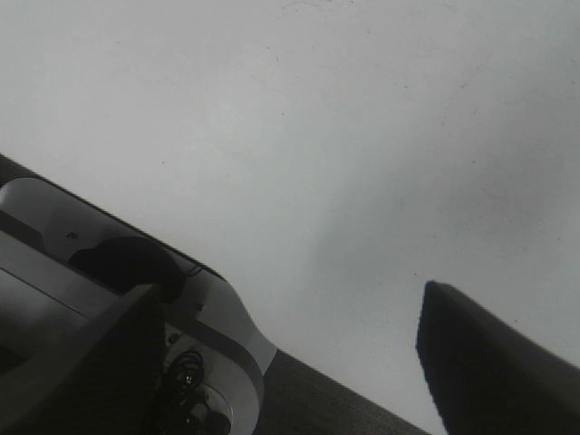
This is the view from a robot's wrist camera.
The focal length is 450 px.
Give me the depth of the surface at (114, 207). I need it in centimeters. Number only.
28.5
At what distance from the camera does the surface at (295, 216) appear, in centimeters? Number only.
27.4
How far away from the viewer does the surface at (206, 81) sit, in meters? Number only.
0.269
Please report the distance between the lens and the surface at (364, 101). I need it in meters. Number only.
0.261
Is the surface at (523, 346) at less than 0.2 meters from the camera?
Yes.
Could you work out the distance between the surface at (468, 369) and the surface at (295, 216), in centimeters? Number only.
18.5
